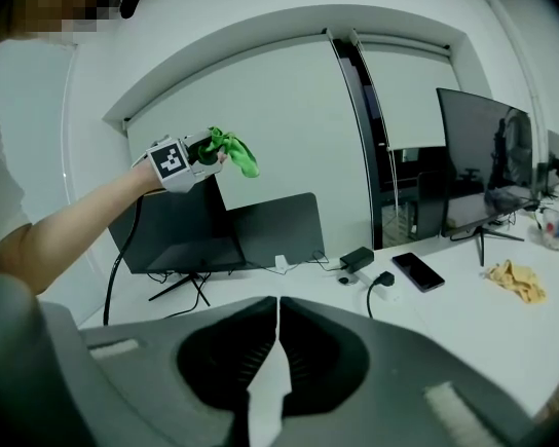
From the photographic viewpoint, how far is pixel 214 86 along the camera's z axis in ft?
1.84

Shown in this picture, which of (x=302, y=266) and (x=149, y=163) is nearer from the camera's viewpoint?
(x=149, y=163)

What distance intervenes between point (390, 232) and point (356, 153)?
0.50m

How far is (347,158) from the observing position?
60.2cm

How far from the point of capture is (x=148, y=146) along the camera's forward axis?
2.236ft

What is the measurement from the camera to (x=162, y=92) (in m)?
0.58

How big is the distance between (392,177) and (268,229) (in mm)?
684

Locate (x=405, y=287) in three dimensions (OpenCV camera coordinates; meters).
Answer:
(0.327, 0.168, 0.322)

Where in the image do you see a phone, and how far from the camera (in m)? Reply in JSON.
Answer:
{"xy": [418, 270], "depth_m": 0.340}

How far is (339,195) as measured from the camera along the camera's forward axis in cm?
65.3

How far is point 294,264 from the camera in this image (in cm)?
56.1

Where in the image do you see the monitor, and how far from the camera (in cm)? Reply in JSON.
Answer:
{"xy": [217, 230], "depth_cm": 40.8}

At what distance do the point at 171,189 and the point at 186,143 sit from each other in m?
0.11

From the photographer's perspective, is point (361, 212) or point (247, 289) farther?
point (361, 212)

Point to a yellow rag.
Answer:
(517, 278)

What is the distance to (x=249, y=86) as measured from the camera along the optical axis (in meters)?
0.55

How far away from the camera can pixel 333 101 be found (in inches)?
21.12

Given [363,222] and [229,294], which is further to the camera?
[363,222]

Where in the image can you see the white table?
(462, 318)

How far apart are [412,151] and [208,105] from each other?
107.7 centimetres

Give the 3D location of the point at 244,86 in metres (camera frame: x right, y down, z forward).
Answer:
(-0.162, -0.622, 0.553)
